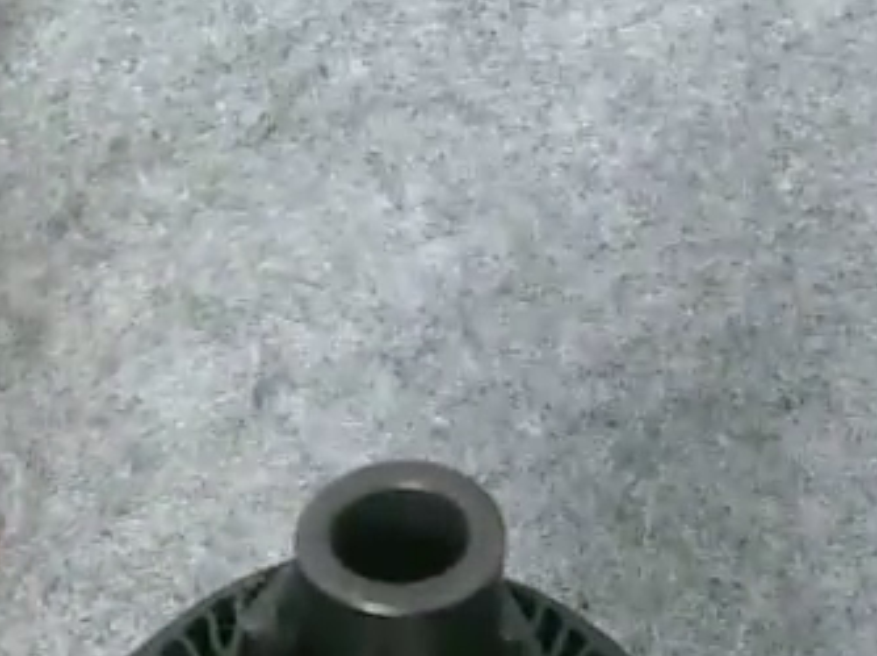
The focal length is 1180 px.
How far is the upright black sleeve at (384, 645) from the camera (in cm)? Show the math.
Real size ≈ 2.4 cm
Endpoints: (247, 637), (501, 653)
Apparent size = √((501 - 247)² + (653 - 637)²) = 255 px
Depth = focal length · real size / apparent size = 1180 · 2.4 / 255 = 11.1 cm
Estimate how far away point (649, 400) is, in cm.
24.0
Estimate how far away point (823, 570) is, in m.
0.222
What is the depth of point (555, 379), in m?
0.245
